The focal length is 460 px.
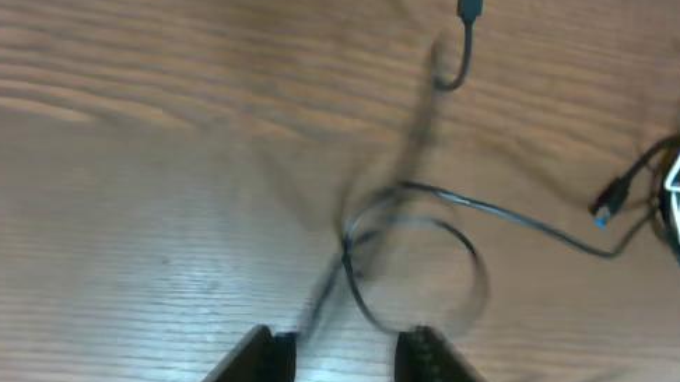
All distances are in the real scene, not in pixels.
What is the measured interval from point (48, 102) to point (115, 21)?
0.220 feet

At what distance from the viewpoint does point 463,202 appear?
13.76 inches

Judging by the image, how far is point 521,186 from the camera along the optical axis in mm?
358

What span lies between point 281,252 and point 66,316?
14.7 centimetres

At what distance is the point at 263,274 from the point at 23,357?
164 mm

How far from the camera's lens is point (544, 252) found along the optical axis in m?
0.367

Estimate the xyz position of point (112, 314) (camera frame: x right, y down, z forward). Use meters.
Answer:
(-0.153, 0.083, 0.305)

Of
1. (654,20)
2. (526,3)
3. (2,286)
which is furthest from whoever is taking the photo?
(654,20)

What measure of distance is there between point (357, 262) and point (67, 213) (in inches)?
7.79

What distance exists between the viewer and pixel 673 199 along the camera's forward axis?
38.6 centimetres

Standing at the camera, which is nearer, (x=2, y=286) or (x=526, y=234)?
(x=2, y=286)

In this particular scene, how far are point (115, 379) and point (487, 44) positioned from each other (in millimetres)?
360

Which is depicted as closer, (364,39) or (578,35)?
(364,39)

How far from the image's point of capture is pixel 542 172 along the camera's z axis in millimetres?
361

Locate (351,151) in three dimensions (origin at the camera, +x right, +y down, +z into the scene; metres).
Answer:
(0.009, -0.028, 0.329)

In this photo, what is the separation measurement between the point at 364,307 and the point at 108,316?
0.582ft

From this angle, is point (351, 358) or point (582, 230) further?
point (582, 230)

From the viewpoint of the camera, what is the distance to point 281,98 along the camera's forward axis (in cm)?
31.7

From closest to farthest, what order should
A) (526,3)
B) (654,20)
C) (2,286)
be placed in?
(2,286) < (526,3) < (654,20)

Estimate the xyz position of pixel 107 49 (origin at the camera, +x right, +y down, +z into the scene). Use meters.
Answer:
(-0.150, -0.091, 0.293)

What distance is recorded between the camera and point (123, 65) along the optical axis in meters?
0.296

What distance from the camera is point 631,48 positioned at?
369 mm

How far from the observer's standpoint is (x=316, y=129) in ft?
1.060
